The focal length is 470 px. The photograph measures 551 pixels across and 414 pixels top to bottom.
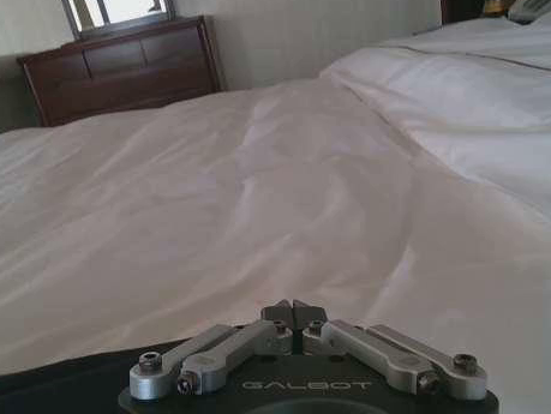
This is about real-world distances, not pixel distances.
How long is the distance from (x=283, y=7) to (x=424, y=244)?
2.94 m

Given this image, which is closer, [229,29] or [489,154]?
[489,154]

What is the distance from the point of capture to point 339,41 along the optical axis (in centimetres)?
311.2

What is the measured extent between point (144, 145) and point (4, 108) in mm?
2212

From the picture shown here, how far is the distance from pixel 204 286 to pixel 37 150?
2.619 feet

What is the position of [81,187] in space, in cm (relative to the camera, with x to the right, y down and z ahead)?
(-31.1, -3.1, 74.8)

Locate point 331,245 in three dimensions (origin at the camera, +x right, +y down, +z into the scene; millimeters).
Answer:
(51, 35, 426)

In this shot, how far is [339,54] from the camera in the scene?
3.13 metres

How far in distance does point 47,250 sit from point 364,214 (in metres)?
0.36

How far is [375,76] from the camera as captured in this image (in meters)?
1.01

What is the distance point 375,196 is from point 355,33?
2845 millimetres

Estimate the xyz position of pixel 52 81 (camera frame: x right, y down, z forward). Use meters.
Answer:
(-1.303, -0.737, 2.716)

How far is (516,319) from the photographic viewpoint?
287 millimetres

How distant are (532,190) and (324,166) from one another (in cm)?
26.1

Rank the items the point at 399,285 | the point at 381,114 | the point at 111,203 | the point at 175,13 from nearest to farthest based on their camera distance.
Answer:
the point at 399,285 → the point at 111,203 → the point at 381,114 → the point at 175,13

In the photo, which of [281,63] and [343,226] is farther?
[281,63]

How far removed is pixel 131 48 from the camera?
2661 mm

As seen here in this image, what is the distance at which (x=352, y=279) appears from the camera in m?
0.37

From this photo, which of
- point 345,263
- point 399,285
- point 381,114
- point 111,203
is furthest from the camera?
point 381,114

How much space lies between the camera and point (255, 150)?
719 mm

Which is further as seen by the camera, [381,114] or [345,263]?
[381,114]

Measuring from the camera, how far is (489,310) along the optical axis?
296 mm

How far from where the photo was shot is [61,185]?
0.77 meters
